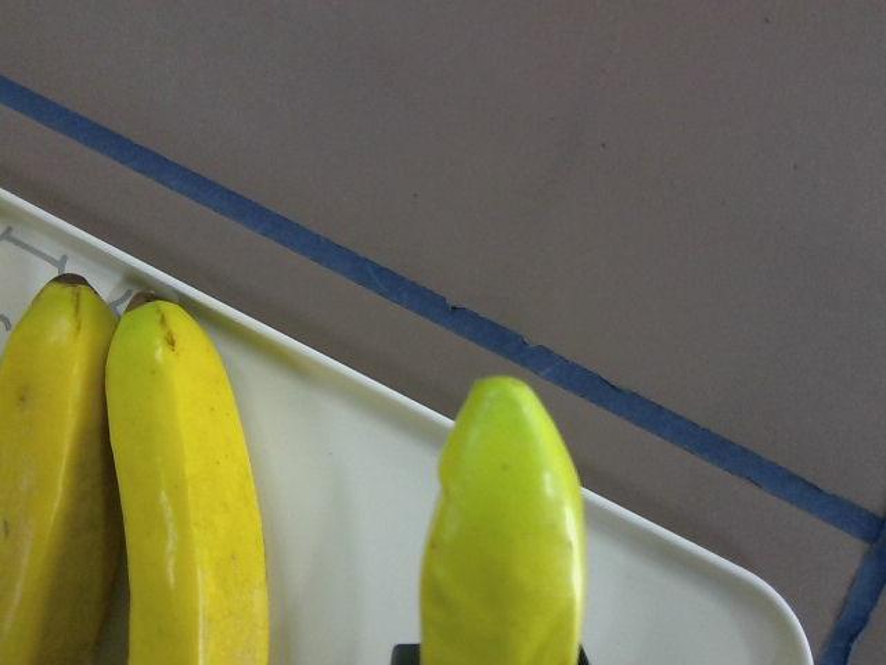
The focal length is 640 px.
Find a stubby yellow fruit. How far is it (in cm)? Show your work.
Pixel: (503, 574)
Opposite edges: (434, 520), (582, 520)
Size in the image = 582 - 434 = 148 px
Real size: about 3.0 cm
Depth = focal length * real size / size in the image = 640 * 3.0 / 148 = 13.0 cm
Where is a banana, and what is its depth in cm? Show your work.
Pixel: (191, 520)
Opposite edges: (119, 486), (250, 475)
Size in the image = sqrt((250 - 119)^2 + (486 - 475)^2) = 131 px
Real size: about 3.3 cm
Depth = focal length * real size / size in the image = 640 * 3.3 / 131 = 16.1 cm
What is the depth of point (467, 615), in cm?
12.1
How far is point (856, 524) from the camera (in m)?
0.20
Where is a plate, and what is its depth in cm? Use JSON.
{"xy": [342, 449], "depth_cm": 20.9}
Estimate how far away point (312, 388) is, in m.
0.21
